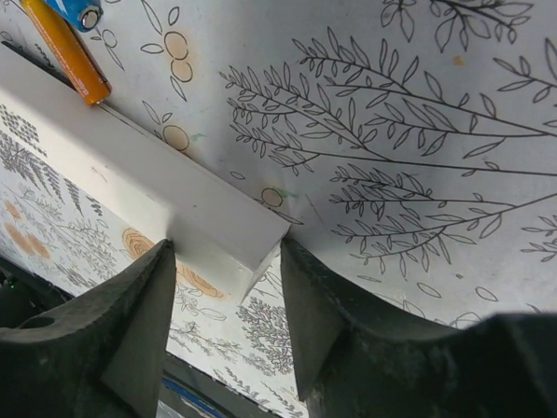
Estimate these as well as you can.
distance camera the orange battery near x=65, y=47 0.148m
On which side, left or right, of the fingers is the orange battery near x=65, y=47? Left
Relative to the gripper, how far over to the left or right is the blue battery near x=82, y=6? 0.047m to the left
